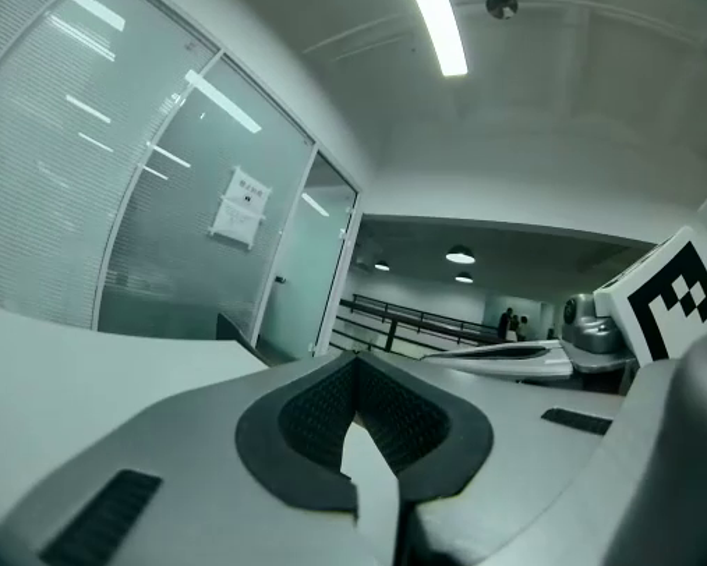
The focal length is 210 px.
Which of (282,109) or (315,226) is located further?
(315,226)

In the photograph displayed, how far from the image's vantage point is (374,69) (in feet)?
6.103

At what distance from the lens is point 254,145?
1347 mm

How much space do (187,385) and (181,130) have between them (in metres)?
1.433

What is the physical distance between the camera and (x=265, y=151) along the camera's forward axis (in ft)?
4.733

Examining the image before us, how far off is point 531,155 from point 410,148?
1.724m

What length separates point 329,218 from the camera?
2718mm

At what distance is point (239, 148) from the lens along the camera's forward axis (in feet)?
4.113

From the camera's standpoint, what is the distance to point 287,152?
5.357 ft

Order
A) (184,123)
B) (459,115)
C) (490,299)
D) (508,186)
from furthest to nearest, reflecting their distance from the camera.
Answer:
(490,299), (459,115), (508,186), (184,123)

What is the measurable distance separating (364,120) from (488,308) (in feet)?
24.856

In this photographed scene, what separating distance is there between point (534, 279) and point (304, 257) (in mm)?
7469

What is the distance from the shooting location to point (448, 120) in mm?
2477

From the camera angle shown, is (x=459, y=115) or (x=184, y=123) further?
(x=459, y=115)

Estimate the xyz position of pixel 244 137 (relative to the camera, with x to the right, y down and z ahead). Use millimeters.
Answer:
(-837, -1081, 1256)

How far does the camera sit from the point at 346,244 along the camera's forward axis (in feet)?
9.222

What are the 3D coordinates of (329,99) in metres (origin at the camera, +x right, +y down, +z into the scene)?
(-0.273, -2.045, 1.827)

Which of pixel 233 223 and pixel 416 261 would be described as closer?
pixel 233 223

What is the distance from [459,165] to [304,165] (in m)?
2.025

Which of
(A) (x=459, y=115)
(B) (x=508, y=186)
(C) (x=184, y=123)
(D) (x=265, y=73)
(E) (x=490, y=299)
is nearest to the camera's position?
(C) (x=184, y=123)

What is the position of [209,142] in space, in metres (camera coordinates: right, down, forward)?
(-0.985, -0.917, 1.065)

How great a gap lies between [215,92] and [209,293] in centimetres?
145.1

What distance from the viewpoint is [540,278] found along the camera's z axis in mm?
5710
